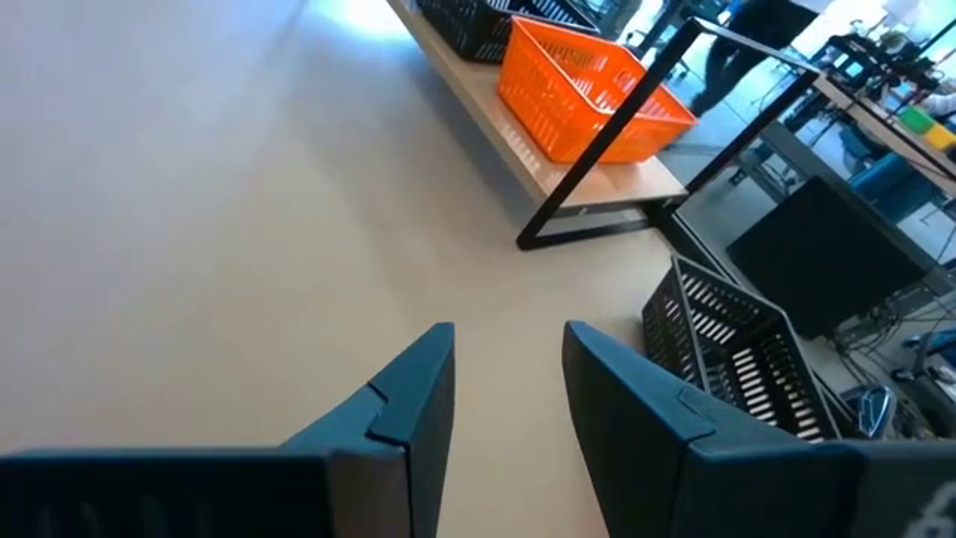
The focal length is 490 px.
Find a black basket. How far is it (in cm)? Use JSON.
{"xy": [719, 335], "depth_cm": 38.3}
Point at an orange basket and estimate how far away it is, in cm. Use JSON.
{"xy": [545, 75], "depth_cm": 34.1}
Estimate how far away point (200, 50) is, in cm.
33.2
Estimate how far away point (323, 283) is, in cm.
26.1
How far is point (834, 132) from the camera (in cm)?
235.0
